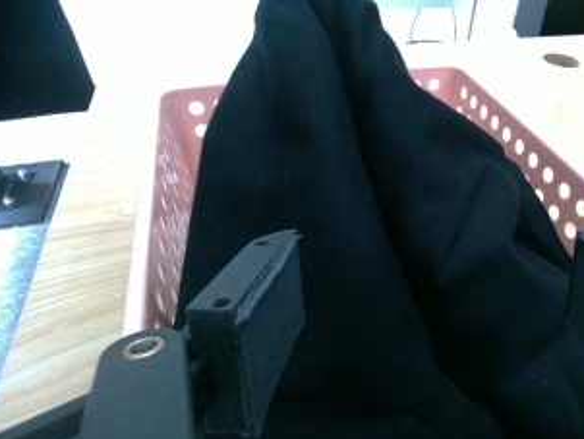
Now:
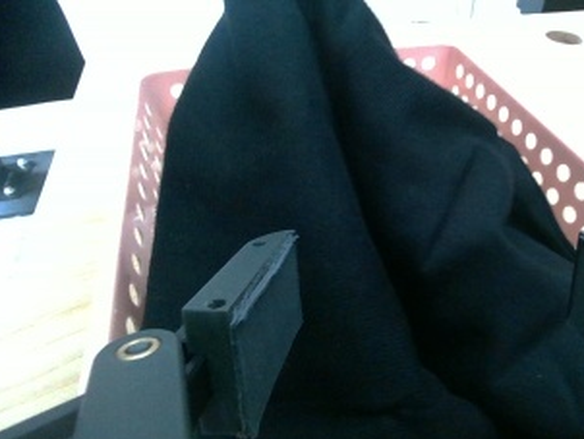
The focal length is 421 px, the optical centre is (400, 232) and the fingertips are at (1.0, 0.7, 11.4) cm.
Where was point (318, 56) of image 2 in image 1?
[345, 82]
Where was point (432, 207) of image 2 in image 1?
[448, 222]
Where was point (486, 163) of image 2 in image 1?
[495, 182]
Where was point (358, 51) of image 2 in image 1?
[383, 78]
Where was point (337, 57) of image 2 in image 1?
[363, 83]
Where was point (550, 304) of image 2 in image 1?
[554, 313]
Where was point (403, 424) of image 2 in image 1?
[421, 424]
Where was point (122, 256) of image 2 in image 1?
[150, 264]
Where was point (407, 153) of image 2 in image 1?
[425, 172]
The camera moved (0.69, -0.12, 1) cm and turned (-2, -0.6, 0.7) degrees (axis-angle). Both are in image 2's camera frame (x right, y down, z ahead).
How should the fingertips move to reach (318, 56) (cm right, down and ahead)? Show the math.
In image 1: (345, 82)
Lens distortion: small
With the camera's turn undone = (345, 82) rotated by (2, 0.6, -0.7) degrees = (347, 66)
Disparity in x = 347 - 318 = 29 px
Pixels from centre = 347 - 400 = -53 px
Depth = (focal length * move right - pixels from centre * move ahead) / disparity = (421 * 0.69 - (-53) * 1) / 29 = (290.49 - (-53)) / 29 = 343.49 / 29 = 11.8 cm
Right of the camera = (x - centre x) * depth / focal length = (318 - 400) * 11.8 / 421 = -2.3 cm
Down from the camera = (y - centre y) * depth / focal length = (56 - 232) * 11.8 / 421 = -4.9 cm
From the fingertips = (right, down, depth) - fingertips = (-2.3, -4.9, 11.8) - (1.0, 0.7, 11.4) = (-3.3, -5.6, 0.4) cm
If I closed now, would that point be between the fingertips? no
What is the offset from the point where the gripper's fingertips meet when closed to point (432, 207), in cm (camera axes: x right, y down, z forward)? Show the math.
In image 1: (448, 222)
Lens distortion: small
With the camera's turn undone = (448, 222) rotated by (2, 0.6, -0.7) degrees = (452, 207)
Disparity in x = 452 - 432 = 20 px
Pixels from centre = 452 - 400 = 52 px
Depth = (focal length * move right - pixels from centre * move ahead) / disparity = (421 * 0.69 - 52 * 1) / 20 = (290.49 - 52) / 20 = 238.49 / 20 = 11.9 cm
Right of the camera = (x - centre x) * depth / focal length = (432 - 400) * 11.9 / 421 = 0.9 cm
Down from the camera = (y - centre y) * depth / focal length = (207 - 232) * 11.9 / 421 = -0.7 cm
From the fingertips = (right, down, depth) - fingertips = (0.9, -0.7, 11.9) - (1.0, 0.7, 11.4) = (-0.1, -1.4, 0.5) cm
If I closed now, would that point be between the fingertips? maybe
